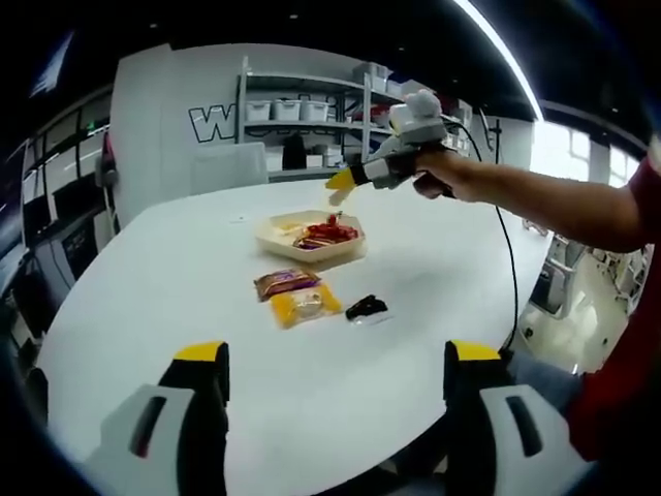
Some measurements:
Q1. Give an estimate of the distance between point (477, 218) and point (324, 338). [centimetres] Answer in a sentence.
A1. The segment joining point (477, 218) and point (324, 338) has a length of 73.0 centimetres.

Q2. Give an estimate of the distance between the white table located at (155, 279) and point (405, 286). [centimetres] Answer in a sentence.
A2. The segment joining the white table located at (155, 279) and point (405, 286) has a length of 42.3 centimetres.

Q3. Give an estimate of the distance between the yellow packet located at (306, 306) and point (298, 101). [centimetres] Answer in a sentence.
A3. The segment joining the yellow packet located at (306, 306) and point (298, 101) has a length of 238.1 centimetres.

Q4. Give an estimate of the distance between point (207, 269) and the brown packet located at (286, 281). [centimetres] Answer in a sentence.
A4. The segment joining point (207, 269) and the brown packet located at (286, 281) has a length of 16.6 centimetres.

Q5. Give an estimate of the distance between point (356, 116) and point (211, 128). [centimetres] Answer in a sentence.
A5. The segment joining point (356, 116) and point (211, 128) has a length of 196.0 centimetres.

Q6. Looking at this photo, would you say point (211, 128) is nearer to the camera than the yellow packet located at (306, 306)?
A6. No.

